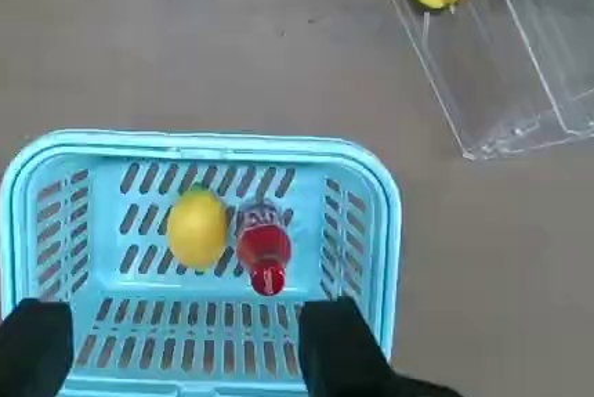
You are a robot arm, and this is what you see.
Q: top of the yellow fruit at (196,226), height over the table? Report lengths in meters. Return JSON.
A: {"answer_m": 0.057}
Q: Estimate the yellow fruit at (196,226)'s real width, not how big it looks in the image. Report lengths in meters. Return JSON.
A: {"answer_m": 0.061}
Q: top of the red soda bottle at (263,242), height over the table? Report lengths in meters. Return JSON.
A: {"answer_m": 0.187}
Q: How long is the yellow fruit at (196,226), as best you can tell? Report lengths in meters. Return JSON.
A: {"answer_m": 0.085}
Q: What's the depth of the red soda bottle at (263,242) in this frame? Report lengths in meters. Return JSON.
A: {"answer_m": 0.468}
